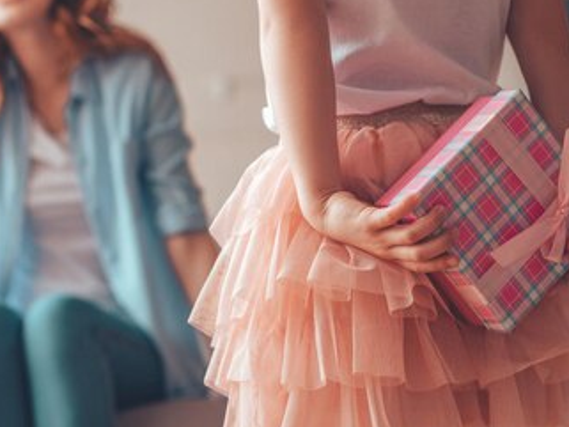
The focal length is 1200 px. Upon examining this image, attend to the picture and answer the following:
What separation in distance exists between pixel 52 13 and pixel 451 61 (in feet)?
3.71

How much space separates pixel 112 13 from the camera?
206 cm

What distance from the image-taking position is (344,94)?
1.01 metres

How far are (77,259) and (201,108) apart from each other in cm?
514

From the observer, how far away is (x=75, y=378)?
1.53m

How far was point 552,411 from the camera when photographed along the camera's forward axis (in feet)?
3.25

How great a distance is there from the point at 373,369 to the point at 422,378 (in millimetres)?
50

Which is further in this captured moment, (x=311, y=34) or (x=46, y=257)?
(x=46, y=257)

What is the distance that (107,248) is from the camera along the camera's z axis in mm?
1861

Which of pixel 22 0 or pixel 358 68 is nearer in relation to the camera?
pixel 358 68

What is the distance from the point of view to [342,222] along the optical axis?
0.91 m

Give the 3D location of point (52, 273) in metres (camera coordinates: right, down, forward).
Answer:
(-0.37, 0.10, 1.88)

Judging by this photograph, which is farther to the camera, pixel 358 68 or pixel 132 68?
pixel 132 68

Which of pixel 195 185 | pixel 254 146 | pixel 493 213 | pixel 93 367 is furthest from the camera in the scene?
pixel 254 146

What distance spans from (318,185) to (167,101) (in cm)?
101

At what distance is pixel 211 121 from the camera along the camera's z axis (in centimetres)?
708

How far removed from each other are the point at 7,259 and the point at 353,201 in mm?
1076

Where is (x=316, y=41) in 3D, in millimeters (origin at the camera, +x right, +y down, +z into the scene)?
(25, -136, 948)

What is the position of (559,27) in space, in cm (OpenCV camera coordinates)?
(24, -16, 106)

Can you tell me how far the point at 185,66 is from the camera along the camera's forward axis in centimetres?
627

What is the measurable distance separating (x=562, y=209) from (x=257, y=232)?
24cm

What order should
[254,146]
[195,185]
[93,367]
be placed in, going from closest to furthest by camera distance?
[93,367] < [195,185] < [254,146]

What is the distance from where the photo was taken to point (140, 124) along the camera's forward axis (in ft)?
6.20
